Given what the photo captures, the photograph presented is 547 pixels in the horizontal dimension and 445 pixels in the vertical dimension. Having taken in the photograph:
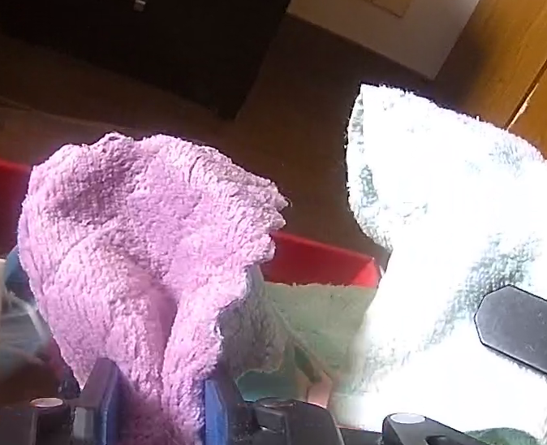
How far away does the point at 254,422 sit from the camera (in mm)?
104

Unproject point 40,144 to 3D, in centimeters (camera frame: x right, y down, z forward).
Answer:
(-18.8, -6.4, 46.7)

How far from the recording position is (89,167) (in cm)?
16.1

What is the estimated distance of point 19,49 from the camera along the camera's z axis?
101.1 cm

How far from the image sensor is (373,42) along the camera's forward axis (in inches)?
55.35

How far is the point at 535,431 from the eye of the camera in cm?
13.3

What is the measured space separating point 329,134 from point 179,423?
114.5cm

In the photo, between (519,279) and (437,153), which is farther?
(437,153)

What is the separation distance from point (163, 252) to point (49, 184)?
1.48 inches

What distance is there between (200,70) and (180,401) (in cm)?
97.5

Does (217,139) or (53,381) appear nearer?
(53,381)

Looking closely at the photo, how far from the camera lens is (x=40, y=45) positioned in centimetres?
103.3

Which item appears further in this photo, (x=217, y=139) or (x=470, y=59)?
(x=470, y=59)

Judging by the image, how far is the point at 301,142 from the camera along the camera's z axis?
1.162 meters

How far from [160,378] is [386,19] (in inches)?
53.99

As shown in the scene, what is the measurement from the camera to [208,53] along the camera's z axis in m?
1.025

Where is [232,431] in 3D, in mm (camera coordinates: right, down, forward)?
(-6, 36, 101)
